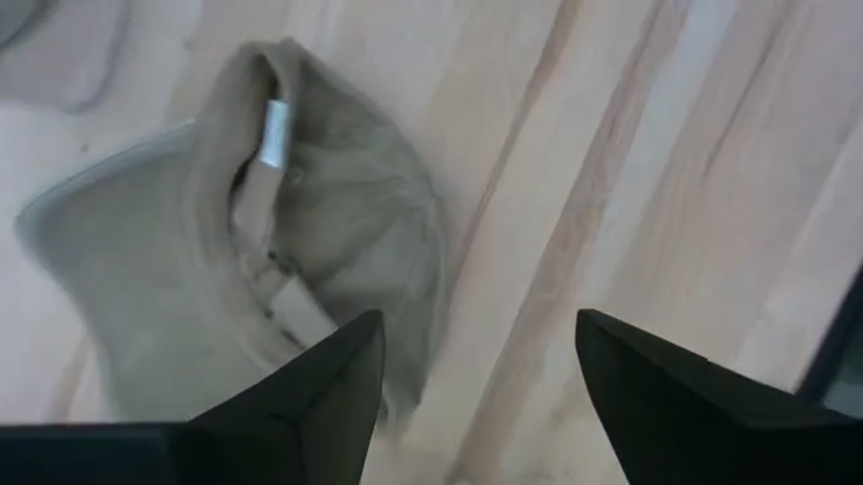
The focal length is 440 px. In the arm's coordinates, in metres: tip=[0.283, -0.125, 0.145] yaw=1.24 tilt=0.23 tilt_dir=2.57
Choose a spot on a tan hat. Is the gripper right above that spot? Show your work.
Tan hat: pixel (270, 256)
Spot straight below the gripper: (440, 250)
Offset right in the picture ≈ -0.091 m
Offset up in the picture ≈ -0.001 m
Picture right, in the arm's axes = (cos(yaw), sin(yaw)) = (cos(1.24), sin(1.24)) = (0.325, 0.946)
Picture up, in the arm's axes = (-sin(yaw), cos(yaw)) = (-0.946, 0.325)
Move = offset right · picture right + offset up · picture up = -0.091 · (0.325, 0.946) + (-0.001) · (-0.946, 0.325) = (-0.029, -0.086) m
Goal = tip + move = (0.283, -0.125) + (-0.029, -0.086) = (0.254, -0.211) m
Length of the move = √((-0.029)² + (-0.086)²) = 0.091 m
Lined up (within 0.02 m)? 0.091 ≥ 0.02, so no
